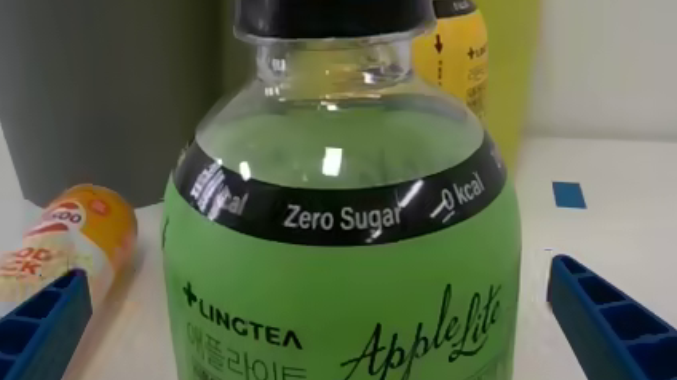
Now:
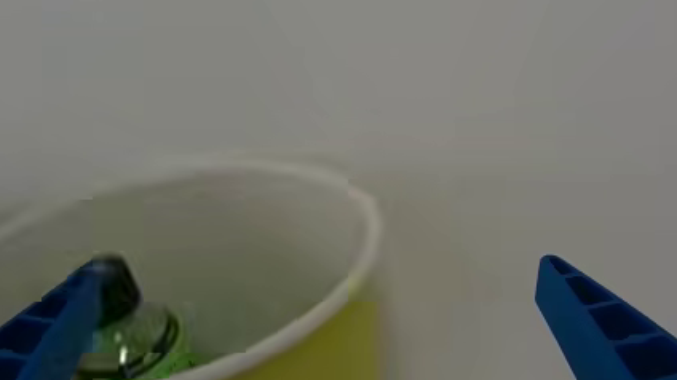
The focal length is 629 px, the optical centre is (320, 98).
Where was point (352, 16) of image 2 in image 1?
out of view
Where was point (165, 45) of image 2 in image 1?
out of view
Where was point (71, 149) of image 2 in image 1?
out of view
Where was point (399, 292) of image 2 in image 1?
out of view
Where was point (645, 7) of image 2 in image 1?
out of view
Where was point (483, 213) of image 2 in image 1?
out of view
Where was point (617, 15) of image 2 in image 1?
out of view
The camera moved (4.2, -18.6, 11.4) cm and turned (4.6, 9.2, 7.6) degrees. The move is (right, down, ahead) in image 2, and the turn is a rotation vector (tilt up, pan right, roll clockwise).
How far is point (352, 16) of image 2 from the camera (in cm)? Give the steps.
Same point in image 1: out of view, so can't triangulate
Estimated depth ≈ 33.2 cm
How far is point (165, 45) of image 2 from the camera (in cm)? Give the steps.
Same point in image 1: out of view, so can't triangulate
Estimated depth ≈ 33.3 cm
